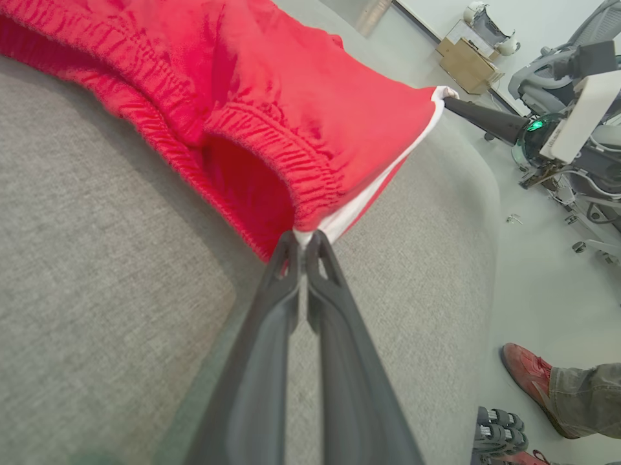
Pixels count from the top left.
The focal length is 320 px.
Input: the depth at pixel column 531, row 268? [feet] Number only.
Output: 4.6
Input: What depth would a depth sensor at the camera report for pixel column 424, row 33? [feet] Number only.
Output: 11.6
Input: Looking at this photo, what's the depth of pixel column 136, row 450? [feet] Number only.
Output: 0.3
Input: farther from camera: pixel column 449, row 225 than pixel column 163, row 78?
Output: yes
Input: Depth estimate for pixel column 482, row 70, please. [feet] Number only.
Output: 9.2
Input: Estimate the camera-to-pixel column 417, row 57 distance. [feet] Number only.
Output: 8.9
